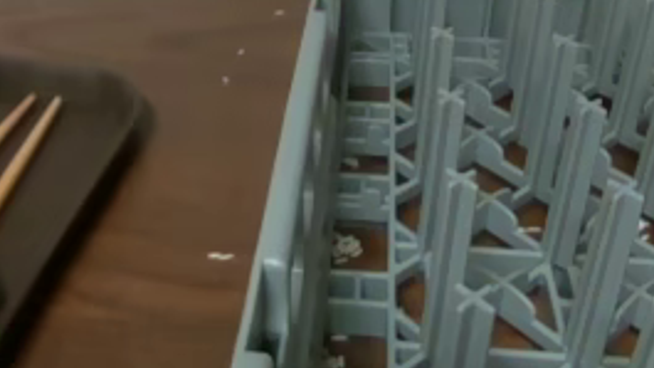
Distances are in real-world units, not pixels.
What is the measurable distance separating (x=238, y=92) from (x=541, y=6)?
0.18 m

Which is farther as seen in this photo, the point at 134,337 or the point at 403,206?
the point at 403,206

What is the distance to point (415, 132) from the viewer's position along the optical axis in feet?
1.37

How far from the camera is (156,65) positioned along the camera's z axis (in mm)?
497

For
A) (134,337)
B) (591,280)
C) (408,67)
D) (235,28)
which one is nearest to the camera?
(591,280)

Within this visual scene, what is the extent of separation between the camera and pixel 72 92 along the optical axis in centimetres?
45.0

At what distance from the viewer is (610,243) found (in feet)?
0.87

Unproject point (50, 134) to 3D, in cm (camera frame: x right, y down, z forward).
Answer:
(-14.6, -2.7, 42.2)

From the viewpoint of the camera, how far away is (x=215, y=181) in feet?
1.33

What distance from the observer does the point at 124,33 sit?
20.88 inches

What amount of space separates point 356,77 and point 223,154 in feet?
0.28

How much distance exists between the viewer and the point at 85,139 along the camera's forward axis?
41.9cm

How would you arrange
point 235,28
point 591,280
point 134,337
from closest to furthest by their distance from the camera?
point 591,280
point 134,337
point 235,28

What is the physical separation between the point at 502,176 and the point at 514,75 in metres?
0.07

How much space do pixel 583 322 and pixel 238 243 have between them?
0.509ft

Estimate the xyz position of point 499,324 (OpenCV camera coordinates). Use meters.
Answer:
(0.067, 0.053, 0.318)

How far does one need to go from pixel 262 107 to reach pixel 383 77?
7.2cm

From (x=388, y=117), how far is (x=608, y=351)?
17.3cm

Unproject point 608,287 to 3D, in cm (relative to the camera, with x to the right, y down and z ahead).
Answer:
(9.4, 3.4, 27.4)

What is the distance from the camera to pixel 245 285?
0.35 meters

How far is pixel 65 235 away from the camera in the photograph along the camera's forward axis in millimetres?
359

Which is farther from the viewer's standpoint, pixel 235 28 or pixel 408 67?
pixel 235 28
